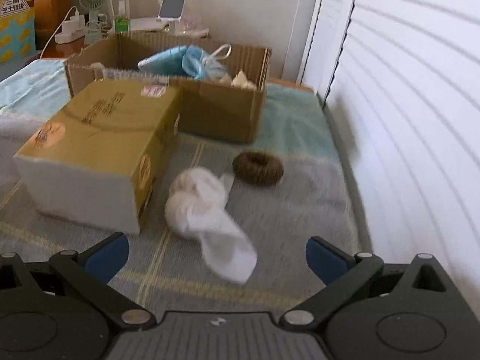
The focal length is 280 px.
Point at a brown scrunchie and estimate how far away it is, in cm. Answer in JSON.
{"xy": [259, 168], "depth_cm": 22.0}
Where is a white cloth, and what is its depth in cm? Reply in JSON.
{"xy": [195, 212], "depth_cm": 17.0}
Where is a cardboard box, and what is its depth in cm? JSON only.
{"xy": [92, 167], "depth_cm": 15.3}
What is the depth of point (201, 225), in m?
0.16
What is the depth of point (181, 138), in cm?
28.1
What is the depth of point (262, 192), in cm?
22.3
